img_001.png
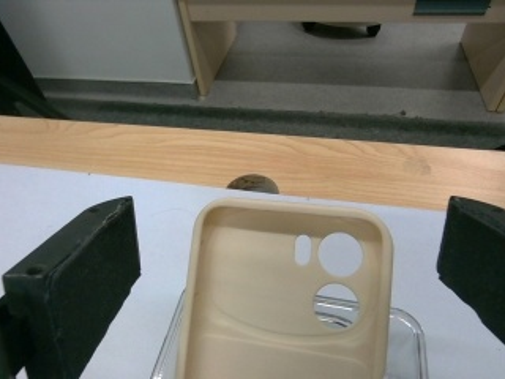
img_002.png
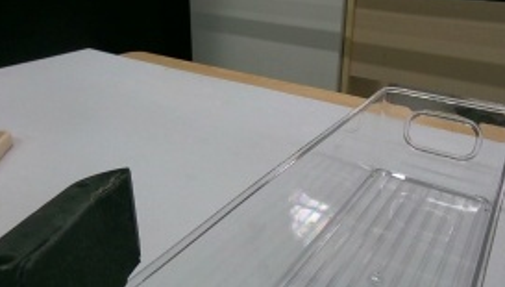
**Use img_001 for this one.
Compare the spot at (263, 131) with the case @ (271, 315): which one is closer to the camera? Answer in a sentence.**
I'd say the case @ (271, 315).

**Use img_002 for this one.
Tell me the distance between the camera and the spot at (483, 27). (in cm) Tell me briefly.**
Around 122.0 centimetres.

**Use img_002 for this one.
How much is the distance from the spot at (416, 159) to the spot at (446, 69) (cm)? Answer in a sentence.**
It comes to 120.0 centimetres.

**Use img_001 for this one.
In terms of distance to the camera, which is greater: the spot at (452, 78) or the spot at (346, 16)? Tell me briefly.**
Farther: the spot at (452, 78)

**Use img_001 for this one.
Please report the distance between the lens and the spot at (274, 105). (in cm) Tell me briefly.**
Approximately 143.8 centimetres.

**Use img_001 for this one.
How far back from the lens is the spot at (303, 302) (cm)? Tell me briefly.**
Approximately 14.1 centimetres.

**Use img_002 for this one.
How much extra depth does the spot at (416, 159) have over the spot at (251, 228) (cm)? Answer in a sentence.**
That's about 11.3 centimetres.

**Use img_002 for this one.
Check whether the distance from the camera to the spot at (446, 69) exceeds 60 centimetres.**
yes

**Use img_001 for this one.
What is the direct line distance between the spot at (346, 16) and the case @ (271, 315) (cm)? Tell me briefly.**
Around 122.3 centimetres, point to point.

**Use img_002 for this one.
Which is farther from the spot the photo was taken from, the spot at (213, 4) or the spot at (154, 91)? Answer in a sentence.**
The spot at (213, 4), it's more distant.

